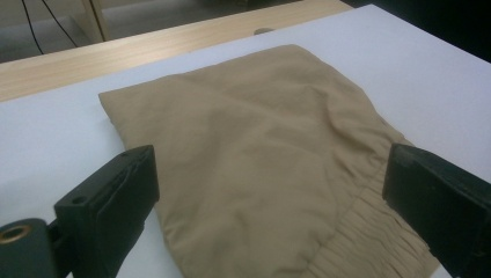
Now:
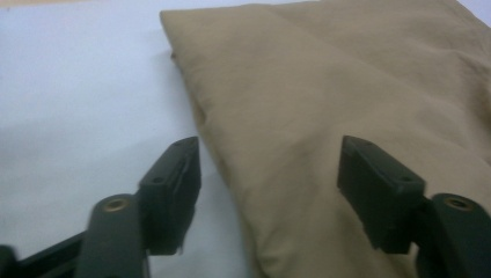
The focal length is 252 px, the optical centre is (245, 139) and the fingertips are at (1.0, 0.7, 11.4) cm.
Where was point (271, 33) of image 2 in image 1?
[177, 94]
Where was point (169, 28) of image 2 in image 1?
[104, 103]
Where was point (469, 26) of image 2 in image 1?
[317, 66]
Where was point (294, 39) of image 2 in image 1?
[193, 96]
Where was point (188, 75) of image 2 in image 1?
[119, 132]
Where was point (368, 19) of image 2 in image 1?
[250, 72]
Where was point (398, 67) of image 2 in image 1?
[270, 101]
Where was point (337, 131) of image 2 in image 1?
[219, 150]
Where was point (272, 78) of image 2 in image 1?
[175, 124]
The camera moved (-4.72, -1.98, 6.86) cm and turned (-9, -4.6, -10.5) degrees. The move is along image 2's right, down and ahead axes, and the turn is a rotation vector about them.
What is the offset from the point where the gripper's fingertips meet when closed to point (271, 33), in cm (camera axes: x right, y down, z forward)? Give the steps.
Match in image 1: (177, 94)
Lens distortion: small
Corrected for the turn = (177, 94) rotated by (9, 4.6, 10.5) degrees = (209, 43)
Shift in x = 209 − 271 = -62 px
Pixels from centre = 209 − 245 = -36 px
Depth = (focal length × move right − pixels from centre × move ahead) ÷ shift = (252 × (-4.72) − (-36) × 6.86) ÷ (-62) = (-1189.44 − (-246.96)) ÷ (-62) = -942.48 ÷ (-62) = 15.2 cm
Right of the camera = (x − centre x) × depth ÷ focal length = (271 − 245) × 15.2 ÷ 252 = 1.6 cm
Down from the camera = (y − centre y) × depth ÷ focal length = (33 − 139) × 15.2 ÷ 252 = -6.4 cm
Offset = (right, down, depth) − fingertips = (1.6, -6.4, 15.2) − (1.0, 0.7, 11.4) = (0.6, -7.1, 3.8) cm
Between the fingers? no
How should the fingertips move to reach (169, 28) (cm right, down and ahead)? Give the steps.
Match in image 1: (104, 103)
Lens distortion: small
Corrected for the turn = (104, 103) rotated by (9, 4.6, 10.5) degrees = (136, 40)
Shift in x = 136 − 169 = -33 px
Pixels from centre = 136 − 245 = -109 px
Depth = (focal length × move right − pixels from centre × move ahead) ÷ shift = (252 × (-4.72) − (-109) × 6.86) ÷ (-33) = (-1189.44 − (-747.74)) ÷ (-33) = -441.7 ÷ (-33) = 13.4 cm
Right of the camera = (x − centre x) × depth ÷ focal length = (169 − 245) × 13.4 ÷ 252 = -4.0 cm
Down from the camera = (y − centre y) × depth ÷ focal length = (28 − 139) × 13.4 ÷ 252 = -5.9 cm
Offset = (right, down, depth) − fingertips = (-4.0, -5.9, 13.4) − (1.0, 0.7, 11.4) = (-5.0, -6.6, 2.0) cm
Between the fingers? no
